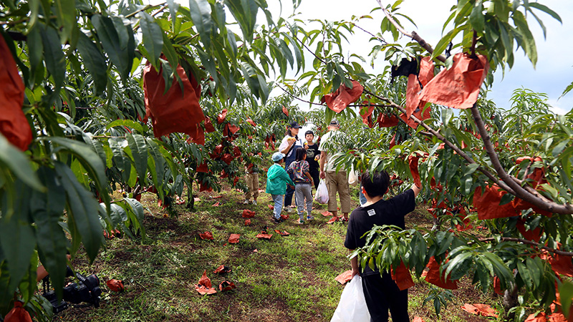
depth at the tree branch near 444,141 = 186.9 cm.
